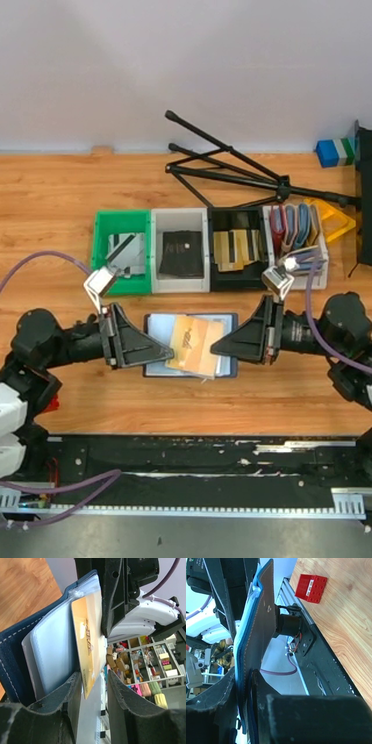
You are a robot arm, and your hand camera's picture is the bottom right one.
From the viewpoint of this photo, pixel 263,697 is 3.2 inches away.
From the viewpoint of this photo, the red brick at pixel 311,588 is 17.1 inches away.
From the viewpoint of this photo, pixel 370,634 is 11.6 inches away.
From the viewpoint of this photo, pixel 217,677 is 167.4 inches away.
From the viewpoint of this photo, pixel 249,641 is 4.2 inches away.
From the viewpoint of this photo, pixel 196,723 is 1.7 inches away.
